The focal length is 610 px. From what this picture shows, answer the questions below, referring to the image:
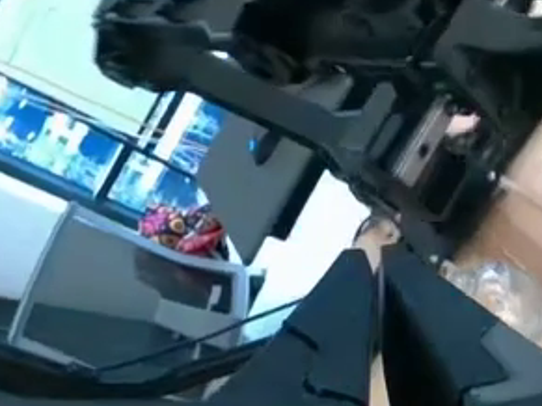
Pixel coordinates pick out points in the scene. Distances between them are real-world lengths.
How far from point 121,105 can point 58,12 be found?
1.851ft

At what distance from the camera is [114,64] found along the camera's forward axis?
0.513m

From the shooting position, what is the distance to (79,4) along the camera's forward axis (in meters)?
3.076

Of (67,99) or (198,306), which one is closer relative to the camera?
(198,306)

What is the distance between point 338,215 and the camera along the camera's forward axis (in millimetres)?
914

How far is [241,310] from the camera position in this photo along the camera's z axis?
189.6cm

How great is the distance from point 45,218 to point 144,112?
797 millimetres

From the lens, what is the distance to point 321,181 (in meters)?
1.011

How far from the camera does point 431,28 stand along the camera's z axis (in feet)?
0.795

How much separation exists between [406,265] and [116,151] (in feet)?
11.382

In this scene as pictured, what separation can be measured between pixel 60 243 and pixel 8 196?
1804 millimetres

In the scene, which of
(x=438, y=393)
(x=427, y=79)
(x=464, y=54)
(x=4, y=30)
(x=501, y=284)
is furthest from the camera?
(x=4, y=30)

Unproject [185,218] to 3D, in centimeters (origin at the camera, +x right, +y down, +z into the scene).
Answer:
(-28.7, 5.1, 209.5)

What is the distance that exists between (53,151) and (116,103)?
1.487 ft

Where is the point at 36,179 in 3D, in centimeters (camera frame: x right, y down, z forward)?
(-129.2, -13.4, 343.1)

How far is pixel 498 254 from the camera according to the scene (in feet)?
1.932

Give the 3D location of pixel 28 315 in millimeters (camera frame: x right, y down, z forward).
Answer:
(-616, 286, 1604)

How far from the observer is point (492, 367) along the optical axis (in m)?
0.063

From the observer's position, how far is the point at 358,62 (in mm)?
298

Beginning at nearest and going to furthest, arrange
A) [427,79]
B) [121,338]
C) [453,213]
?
[427,79], [453,213], [121,338]

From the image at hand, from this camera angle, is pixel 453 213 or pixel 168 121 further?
pixel 168 121

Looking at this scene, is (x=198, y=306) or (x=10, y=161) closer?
(x=198, y=306)

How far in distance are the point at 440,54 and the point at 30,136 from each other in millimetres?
3432
